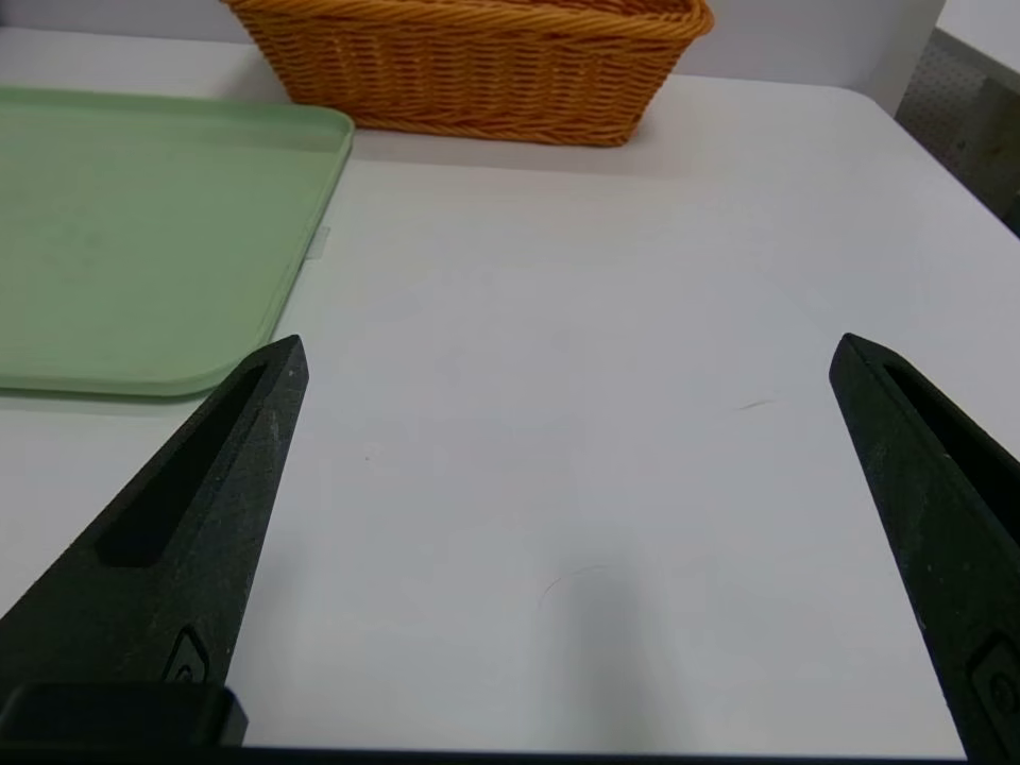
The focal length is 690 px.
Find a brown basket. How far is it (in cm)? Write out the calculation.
Position in the image: (517, 70)
Opposite edges: (276, 72), (668, 72)
Size in the image = 668 - 276 = 392 px
Actual size ~ 23.9 cm
Depth = focal length * actual size / size in the image = 690 * 23.9 / 392 = 42.1 cm
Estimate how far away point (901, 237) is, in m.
0.39
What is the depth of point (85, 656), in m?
0.06
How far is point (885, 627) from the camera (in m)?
0.21
